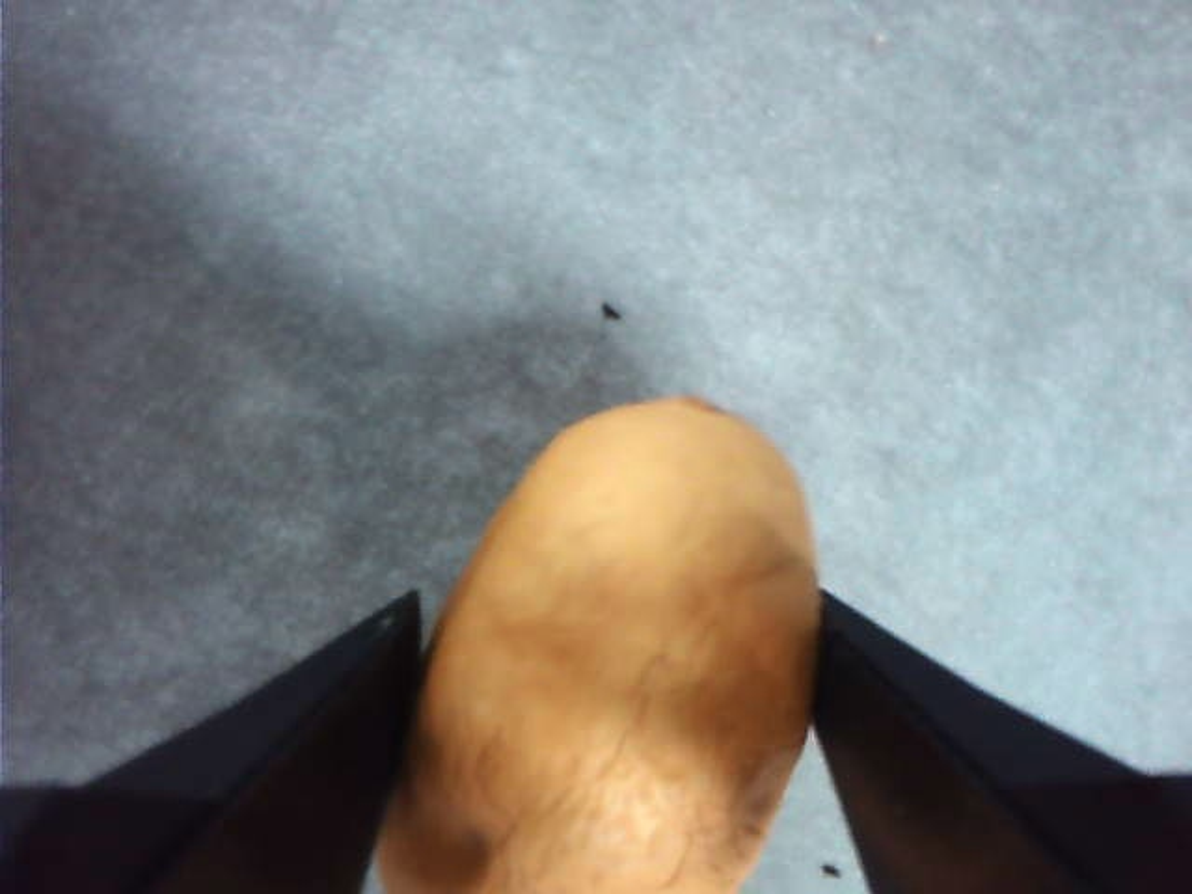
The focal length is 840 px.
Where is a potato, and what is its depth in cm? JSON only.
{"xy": [609, 731], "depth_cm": 9.3}
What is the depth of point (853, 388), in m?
0.16
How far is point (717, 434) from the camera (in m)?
0.12
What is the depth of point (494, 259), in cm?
15.0
